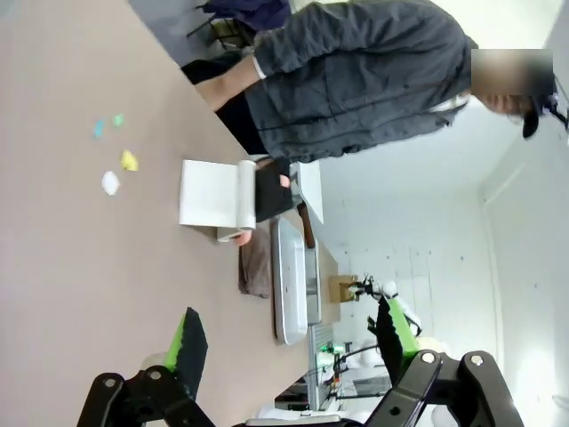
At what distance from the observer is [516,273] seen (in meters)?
2.807

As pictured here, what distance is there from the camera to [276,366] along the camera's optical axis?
2.596ft

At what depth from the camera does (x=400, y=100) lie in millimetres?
711

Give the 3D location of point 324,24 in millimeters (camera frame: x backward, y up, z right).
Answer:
(-571, 427, 69)

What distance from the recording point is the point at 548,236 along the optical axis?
2.123 m

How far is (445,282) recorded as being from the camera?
3745 mm

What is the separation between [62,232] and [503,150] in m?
3.670

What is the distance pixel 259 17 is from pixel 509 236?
130.03 inches

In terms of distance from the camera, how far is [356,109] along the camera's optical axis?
0.743m

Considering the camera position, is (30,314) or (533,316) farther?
(533,316)

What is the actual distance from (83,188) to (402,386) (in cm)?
31.8

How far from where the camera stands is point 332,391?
8.075ft

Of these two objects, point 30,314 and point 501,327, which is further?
point 501,327

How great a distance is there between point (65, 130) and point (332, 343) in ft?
9.381

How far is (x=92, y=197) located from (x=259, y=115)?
570 mm

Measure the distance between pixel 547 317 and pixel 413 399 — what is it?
3.125 m

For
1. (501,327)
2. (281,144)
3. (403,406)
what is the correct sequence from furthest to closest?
(501,327) > (281,144) > (403,406)

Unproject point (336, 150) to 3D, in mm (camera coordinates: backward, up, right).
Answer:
(-883, 225, 129)

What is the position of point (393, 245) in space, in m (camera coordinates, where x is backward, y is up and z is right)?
(-4.131, -0.210, 1.369)

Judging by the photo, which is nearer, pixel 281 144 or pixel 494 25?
pixel 281 144

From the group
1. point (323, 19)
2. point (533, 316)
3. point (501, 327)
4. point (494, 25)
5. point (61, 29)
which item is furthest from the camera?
point (501, 327)

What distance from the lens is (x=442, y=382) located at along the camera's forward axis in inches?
3.53

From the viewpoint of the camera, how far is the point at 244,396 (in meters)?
0.583
